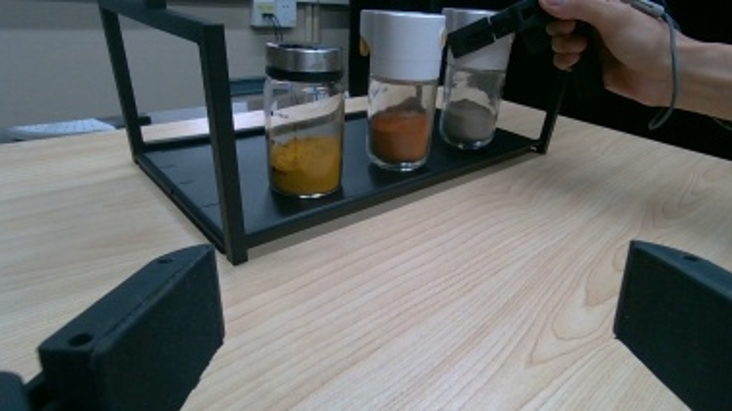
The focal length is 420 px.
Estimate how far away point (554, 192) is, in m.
0.434
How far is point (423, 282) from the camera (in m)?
0.280
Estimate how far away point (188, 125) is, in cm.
51.8
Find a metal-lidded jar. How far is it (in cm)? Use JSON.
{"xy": [303, 95], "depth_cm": 31.1}
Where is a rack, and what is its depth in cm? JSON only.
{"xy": [223, 198], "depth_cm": 25.4}
